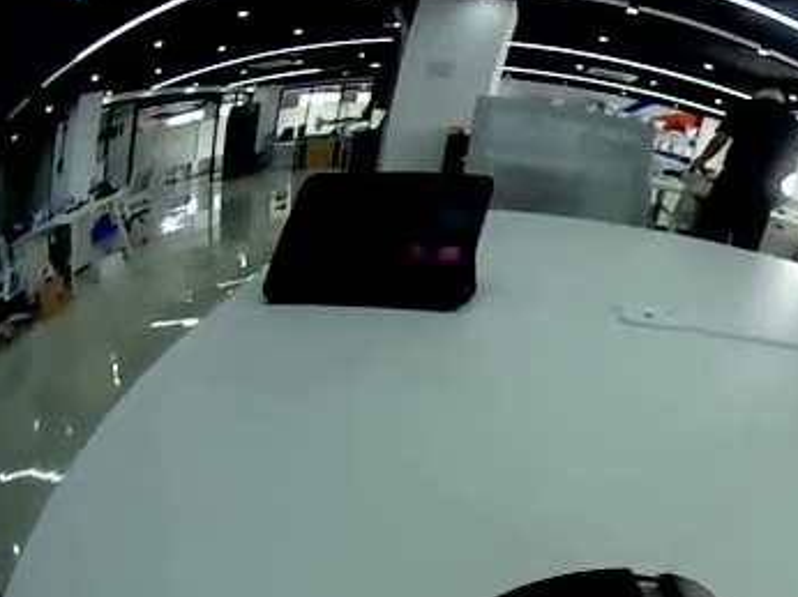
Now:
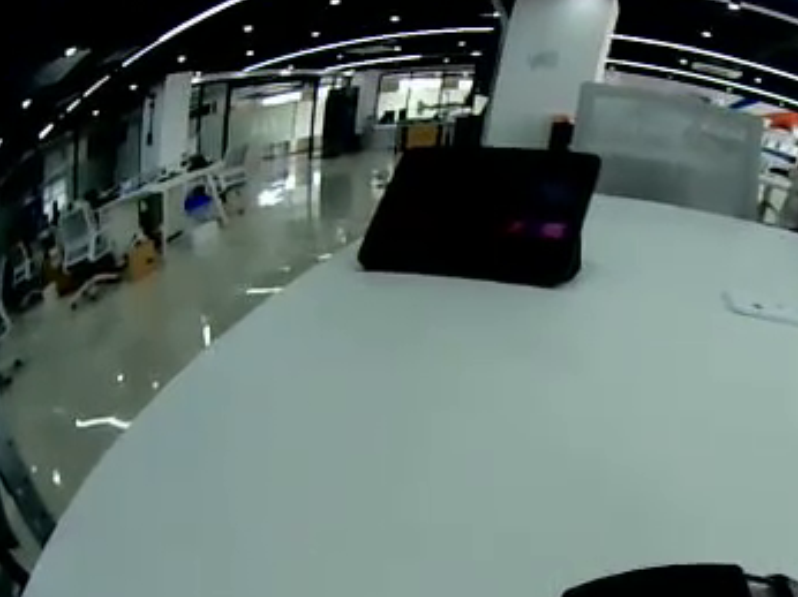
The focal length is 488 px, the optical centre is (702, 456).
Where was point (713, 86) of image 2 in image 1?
[609, 90]
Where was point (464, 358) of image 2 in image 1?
[372, 389]
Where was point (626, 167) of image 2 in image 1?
[520, 178]
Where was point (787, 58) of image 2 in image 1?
[684, 60]
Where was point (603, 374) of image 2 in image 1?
[505, 396]
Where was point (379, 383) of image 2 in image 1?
[294, 421]
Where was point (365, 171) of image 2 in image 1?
[264, 192]
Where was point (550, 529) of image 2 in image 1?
[469, 552]
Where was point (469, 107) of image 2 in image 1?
[366, 121]
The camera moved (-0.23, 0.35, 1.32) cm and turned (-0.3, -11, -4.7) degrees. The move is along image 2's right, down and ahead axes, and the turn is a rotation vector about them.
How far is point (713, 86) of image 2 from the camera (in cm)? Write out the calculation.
Same point in image 1: (609, 90)
Lens distortion: too large to triangulate
Depth by eye ≈ 509.4 cm
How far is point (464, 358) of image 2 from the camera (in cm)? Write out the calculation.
Same point in image 1: (372, 389)
Lens distortion: too large to triangulate
Depth by eye ≈ 29.7 cm
